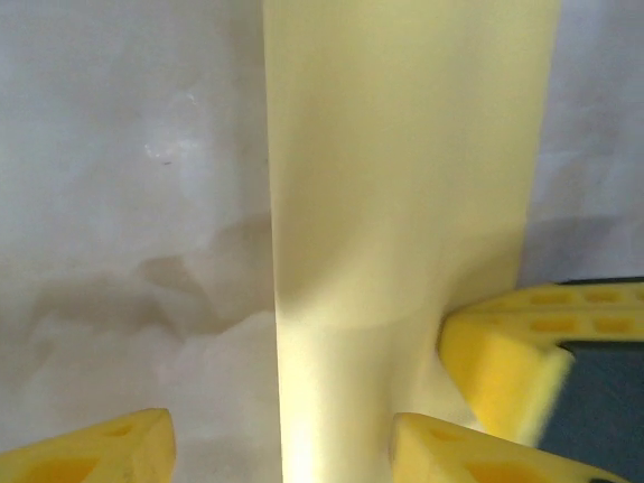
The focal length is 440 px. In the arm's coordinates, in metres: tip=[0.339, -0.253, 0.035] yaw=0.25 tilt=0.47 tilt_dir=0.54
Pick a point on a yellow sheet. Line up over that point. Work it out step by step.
Yellow sheet: pixel (406, 101)
Going straight down, the gripper lands at: (246, 386)
Error right in the image ≈ 0.040 m
Error up in the image ≈ 0.067 m
Image right, in the arm's axes = (cos(yaw), sin(yaw)) = (cos(0.25), sin(0.25)) = (0.969, 0.247)
Image up, in the arm's axes = (-sin(yaw), cos(yaw)) = (-0.247, 0.969)
Move = error right × image right + error up × image up = 0.040 × (0.969, 0.247) + 0.067 × (-0.247, 0.969) = (0.022, 0.075) m
Target = tip + move = (0.339, -0.253) + (0.022, 0.075) = (0.361, -0.178) m
Distance to move = √(0.022² + 0.075²) = 0.078 m
Already lined up (within 0.02 m)? 0.078 ≥ 0.02, so no
